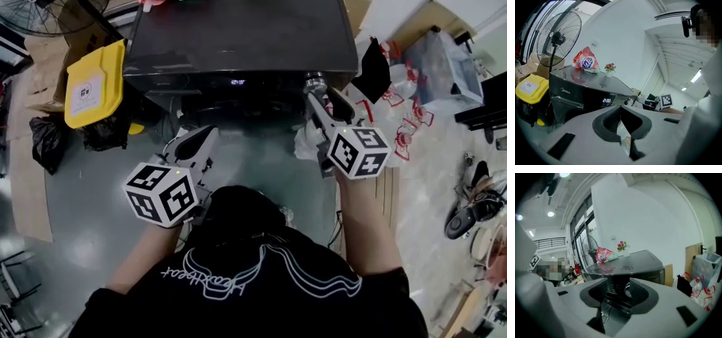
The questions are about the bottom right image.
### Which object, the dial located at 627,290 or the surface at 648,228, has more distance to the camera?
surface at 648,228

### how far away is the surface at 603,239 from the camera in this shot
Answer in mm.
1105

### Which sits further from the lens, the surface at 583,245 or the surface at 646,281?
surface at 583,245

